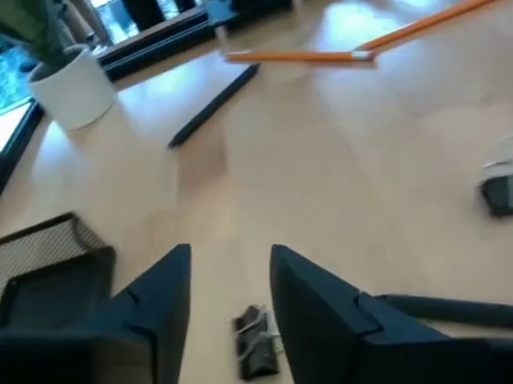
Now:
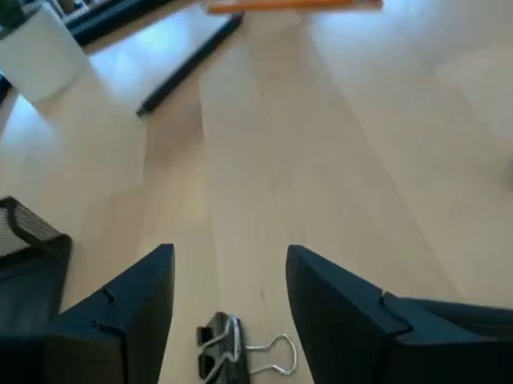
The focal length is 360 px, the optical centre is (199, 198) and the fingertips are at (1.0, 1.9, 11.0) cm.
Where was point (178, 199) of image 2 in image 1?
[209, 219]
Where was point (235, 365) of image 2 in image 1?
[267, 346]
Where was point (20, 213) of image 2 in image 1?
[82, 225]
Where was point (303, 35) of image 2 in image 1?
[310, 86]
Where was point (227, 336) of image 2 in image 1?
[259, 324]
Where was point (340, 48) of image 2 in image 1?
[343, 98]
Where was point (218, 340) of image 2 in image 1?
[250, 327]
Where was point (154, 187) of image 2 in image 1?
[187, 209]
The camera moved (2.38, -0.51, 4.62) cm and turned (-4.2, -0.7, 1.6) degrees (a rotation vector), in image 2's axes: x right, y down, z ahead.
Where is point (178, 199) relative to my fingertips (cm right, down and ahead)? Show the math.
Match in image 1: (209, 219)
Lens distortion: small
Corrected for the turn = (209, 219) rotated by (4.2, 0.7, -1.6) degrees = (214, 192)
Shift in x = 214 − 178 = 36 px
Pixels from centre = 214 − 199 = 15 px
Depth = (focal length × move right − pixels from centre × move ahead) / shift = (360 × 2.38 − 15 × 4.62) / 36 = (856.8 − 69.3) / 36 = 787.5 / 36 = 21.9 cm
Right of the camera = (x − centre x) × depth / focal length = (178 − 199) × 21.9 / 360 = -1.3 cm
Down from the camera = (y − centre y) × depth / focal length = (199 − 198) × 21.9 / 360 = 0.1 cm
Offset = (right, down, depth) − fingertips = (-1.3, 0.1, 21.9) − (1.0, 1.9, 11.0) = (-2.3, -1.8, 10.9) cm
Between the fingers? no
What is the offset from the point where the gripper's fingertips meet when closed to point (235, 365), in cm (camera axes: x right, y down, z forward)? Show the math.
Match in image 1: (267, 346)
Lens distortion: small
Corrected for the turn = (267, 346) rotated by (4.2, 0.7, -1.6) degrees = (273, 314)
Shift in y = 314 − 365 = -51 px
Pixels from centre = 314 − 198 = 116 px
Depth = (focal length × move down − pixels from centre × move ahead) / shift = (360 × (-0.51) − 116 × 4.62) / (-51) = (-183.6 − 535.92) / (-51) = -719.52 / (-51) = 14.1 cm
Right of the camera = (x − centre x) × depth / focal length = (235 − 199) × 14.1 / 360 = 1.4 cm
Down from the camera = (y − centre y) × depth / focal length = (365 − 198) × 14.1 / 360 = 6.5 cm
Offset = (right, down, depth) − fingertips = (1.4, 6.5, 14.1) − (1.0, 1.9, 11.0) = (0.4, 4.6, 3.1) cm
Between the fingers? no
